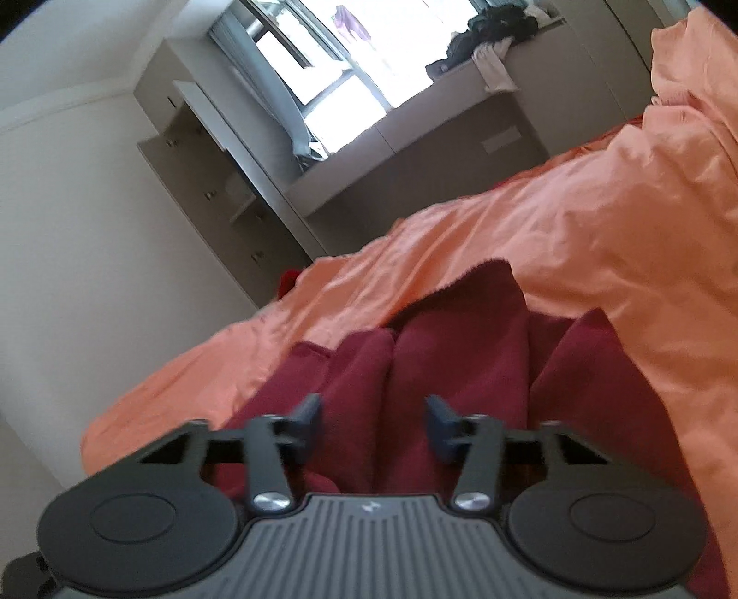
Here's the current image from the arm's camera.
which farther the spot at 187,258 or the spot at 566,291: spot at 187,258
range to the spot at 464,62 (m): 1.2
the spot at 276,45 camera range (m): 1.8
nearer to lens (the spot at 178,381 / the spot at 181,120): spot at 178,381
